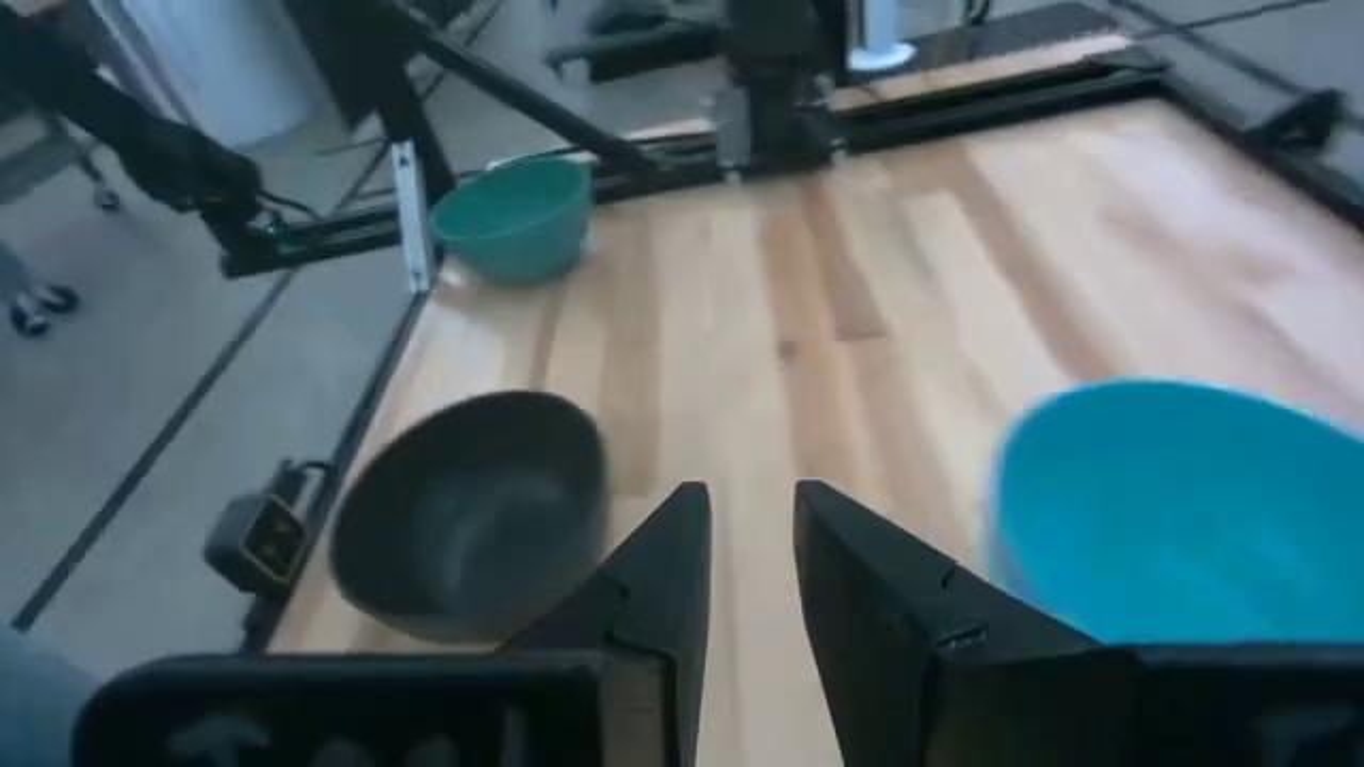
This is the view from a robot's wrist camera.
more distant of the top blue bowl at x=1181, y=520 / the black bowl at x=472, y=520: the black bowl
the teal-green bowl at x=491, y=214 width estimate: 14cm
the teal-green bowl at x=491, y=214 depth: 68cm
